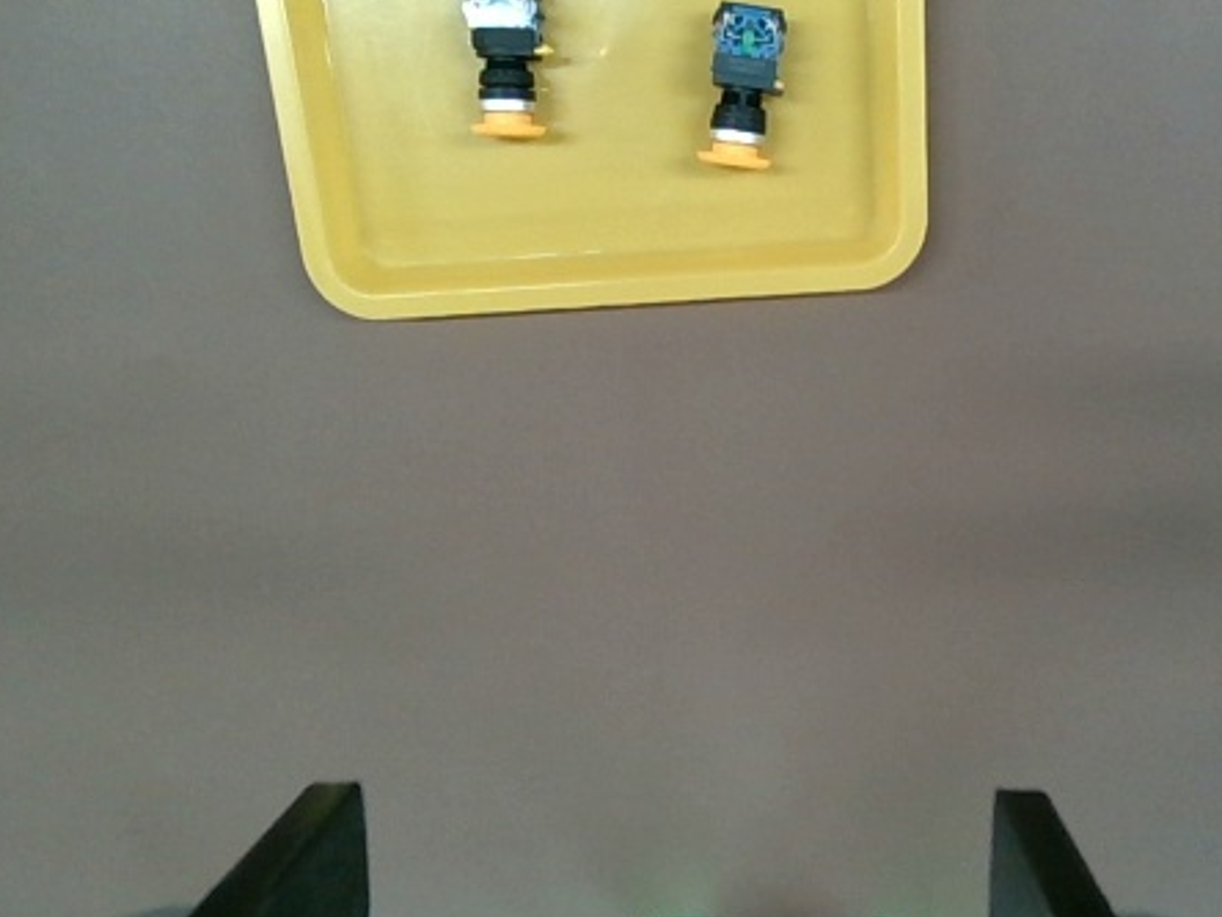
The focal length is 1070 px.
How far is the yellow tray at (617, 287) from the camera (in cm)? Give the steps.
Real size ≈ 33.8 cm
Edge pixels: (265, 45), (925, 25)
Size in the image = √((925 - 265)² + (45 - 25)²) = 660 px
Depth = focal length × real size / size in the image = 1070 × 33.8 / 660 = 54.8 cm
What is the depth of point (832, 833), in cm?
69.9
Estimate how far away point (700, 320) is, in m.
0.60
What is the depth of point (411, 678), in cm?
67.0
